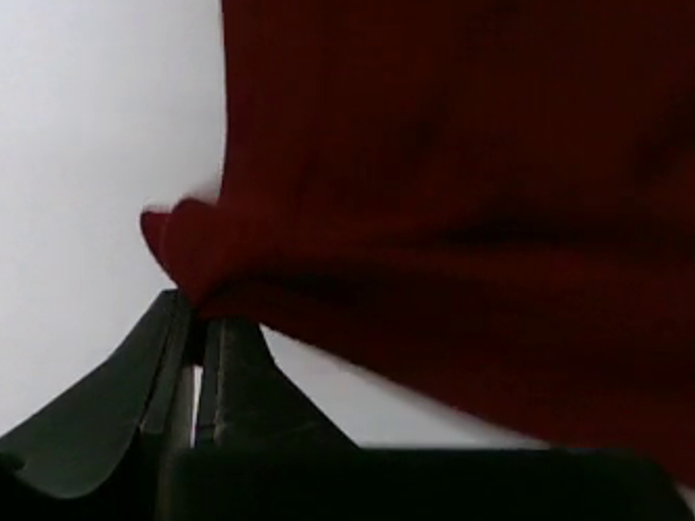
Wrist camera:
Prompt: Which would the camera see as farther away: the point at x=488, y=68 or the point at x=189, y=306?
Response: The point at x=488, y=68 is the farther one.

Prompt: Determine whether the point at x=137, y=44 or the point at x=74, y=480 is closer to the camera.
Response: The point at x=74, y=480 is closest.

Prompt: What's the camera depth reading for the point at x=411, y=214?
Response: Estimated at 22 cm.

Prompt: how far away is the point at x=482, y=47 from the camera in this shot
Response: It's about 20 cm away.

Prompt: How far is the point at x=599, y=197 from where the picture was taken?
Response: I'd estimate 21 cm.

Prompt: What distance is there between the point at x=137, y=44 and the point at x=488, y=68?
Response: It's about 11 cm.

